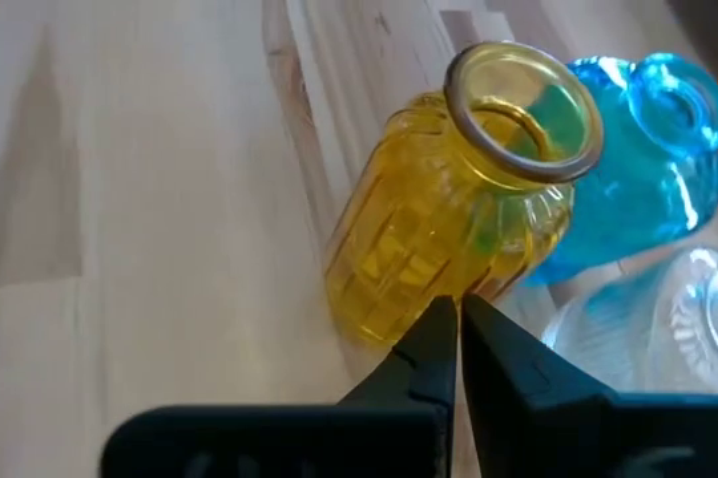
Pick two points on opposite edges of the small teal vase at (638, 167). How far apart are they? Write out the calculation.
True span ≈ 6.5 cm
Edge pixels: (622, 258), (660, 53)
Apparent span = √((660 - 622)² + (258 - 53)²) = 208 px
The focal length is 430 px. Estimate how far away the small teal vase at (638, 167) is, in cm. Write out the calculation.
Depth = focal length · true span / apparent span = 430 · 6.5 / 208 = 13.4 cm
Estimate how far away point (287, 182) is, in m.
0.19
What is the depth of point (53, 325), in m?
0.15
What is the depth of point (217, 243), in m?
0.17
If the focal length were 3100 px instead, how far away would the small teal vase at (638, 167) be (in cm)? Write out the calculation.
Depth = focal length · true span / apparent span = 3100 · 6.5 / 208 = 96.9 cm
